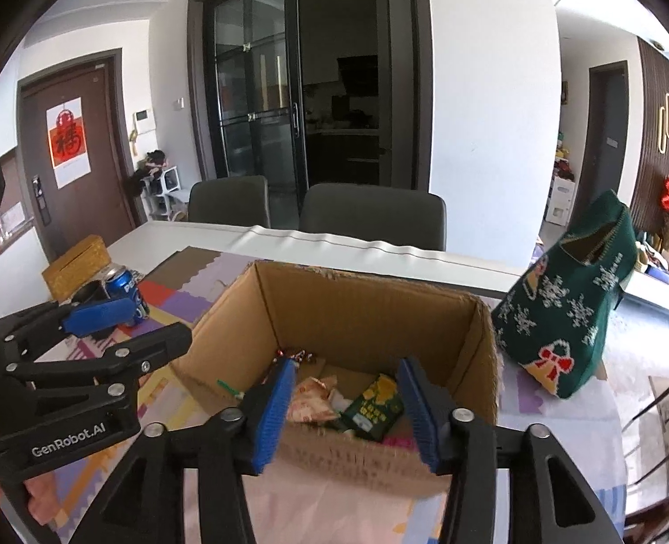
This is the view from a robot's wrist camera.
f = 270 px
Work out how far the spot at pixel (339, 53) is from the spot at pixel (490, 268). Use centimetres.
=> 342.3
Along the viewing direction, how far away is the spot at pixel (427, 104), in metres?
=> 0.984
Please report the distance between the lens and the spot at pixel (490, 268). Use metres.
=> 0.515
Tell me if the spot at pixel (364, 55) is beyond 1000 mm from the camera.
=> yep
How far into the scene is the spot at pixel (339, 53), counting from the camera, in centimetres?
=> 258.8
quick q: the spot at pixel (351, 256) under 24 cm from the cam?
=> nope
